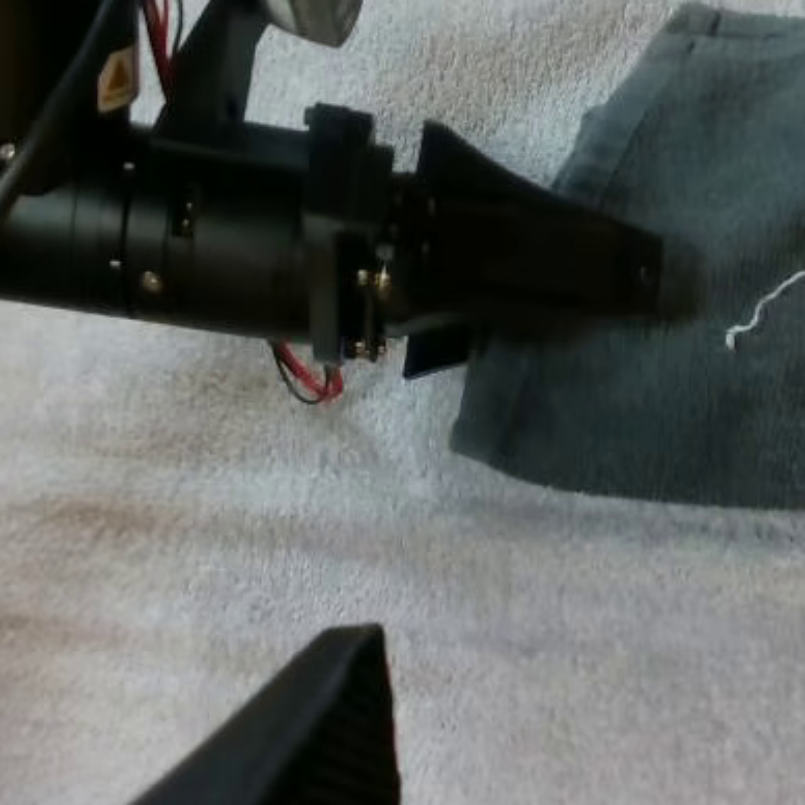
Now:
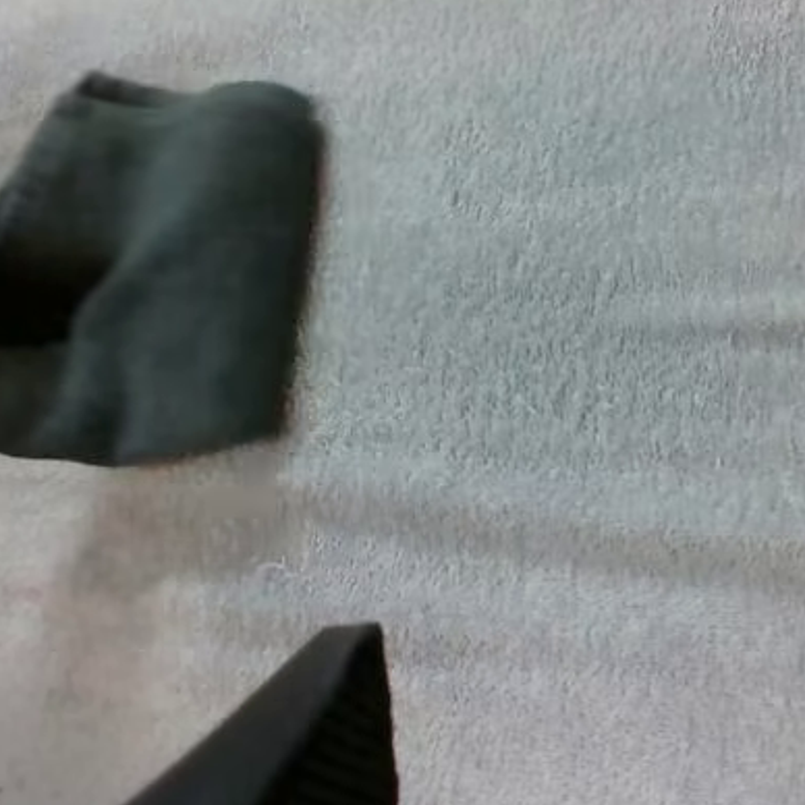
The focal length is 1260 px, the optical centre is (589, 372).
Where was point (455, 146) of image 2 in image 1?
hidden
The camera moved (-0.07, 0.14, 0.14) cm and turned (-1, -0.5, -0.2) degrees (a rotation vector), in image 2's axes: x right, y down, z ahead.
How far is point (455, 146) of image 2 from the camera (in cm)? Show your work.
Same point in image 1: hidden, so can't triangulate
Estimated depth: about 46.6 cm
